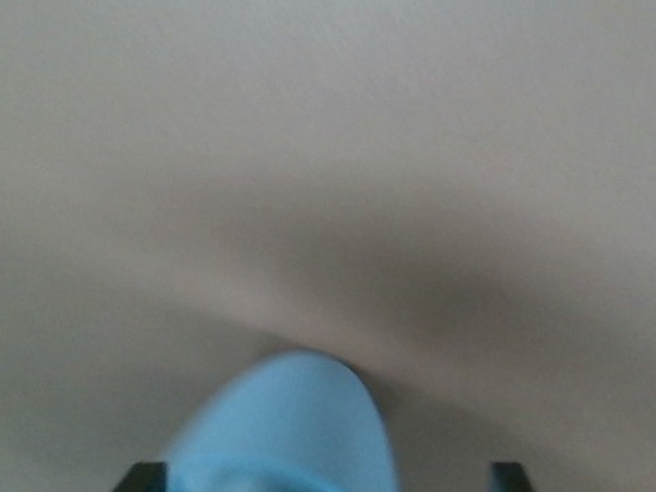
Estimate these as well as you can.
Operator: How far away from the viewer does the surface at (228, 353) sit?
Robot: About 0.27 meters.
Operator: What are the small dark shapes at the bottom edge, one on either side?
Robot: Probably the gripper's fingertips
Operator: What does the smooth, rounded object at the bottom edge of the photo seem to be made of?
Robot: It seems to be made of plastic.
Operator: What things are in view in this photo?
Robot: A blurry blue rounded object, a plain greyish-beige surface, two dark gripper tips
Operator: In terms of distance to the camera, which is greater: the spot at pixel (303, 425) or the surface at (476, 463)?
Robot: The surface at (476, 463).
